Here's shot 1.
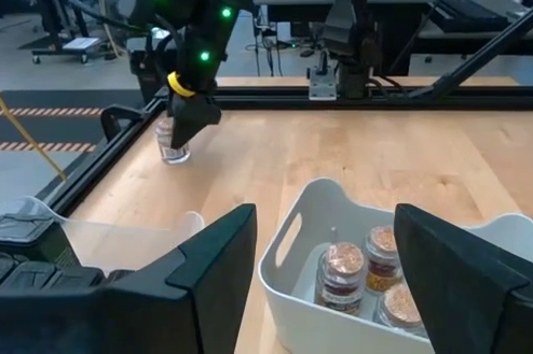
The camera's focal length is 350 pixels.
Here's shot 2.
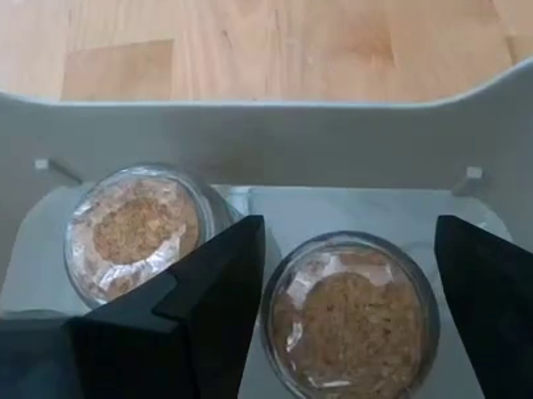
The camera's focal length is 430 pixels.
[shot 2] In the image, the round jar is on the right.
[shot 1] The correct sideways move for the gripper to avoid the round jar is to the right.
